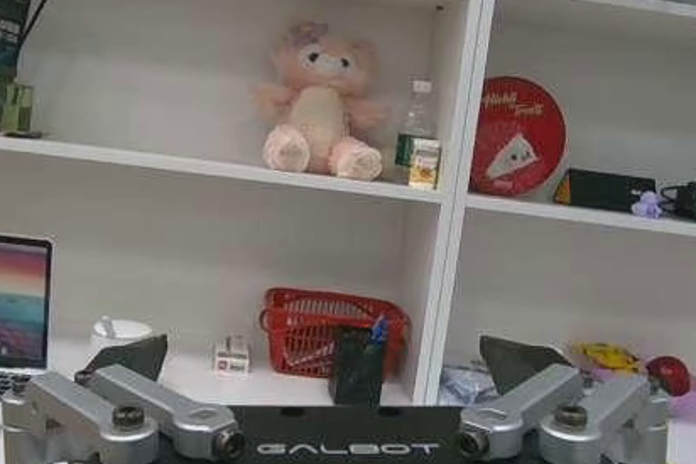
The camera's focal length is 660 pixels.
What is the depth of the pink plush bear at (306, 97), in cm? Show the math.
Actual size ≈ 22.4 cm
Opposite edges: (255, 93), (383, 105)
Size in pixels = √((383 - 255)² + (105 - 93)²) = 129 px
Distance = focal length · actual size / size in pixels = 660 · 22.4 / 129 = 114.6 cm
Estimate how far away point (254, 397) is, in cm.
101.0
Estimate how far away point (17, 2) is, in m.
1.181
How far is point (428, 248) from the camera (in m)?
1.083
